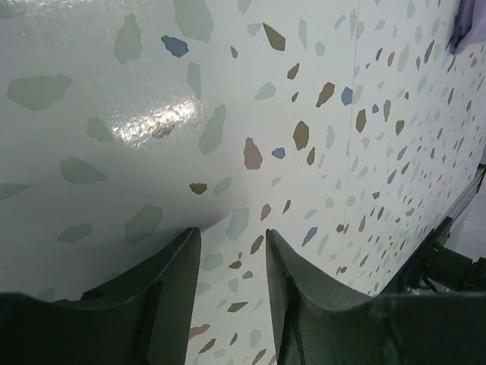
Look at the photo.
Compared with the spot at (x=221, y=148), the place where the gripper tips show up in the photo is lower.
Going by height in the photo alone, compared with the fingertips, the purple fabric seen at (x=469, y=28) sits higher.
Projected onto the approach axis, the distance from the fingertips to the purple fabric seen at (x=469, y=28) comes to 21.5 cm.
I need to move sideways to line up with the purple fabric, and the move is 22.1 cm to the right.
